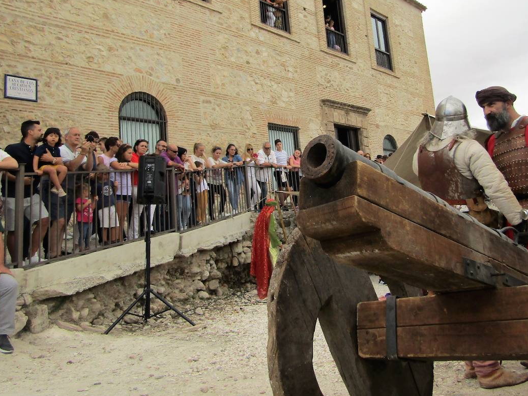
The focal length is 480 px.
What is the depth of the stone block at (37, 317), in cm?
540.2
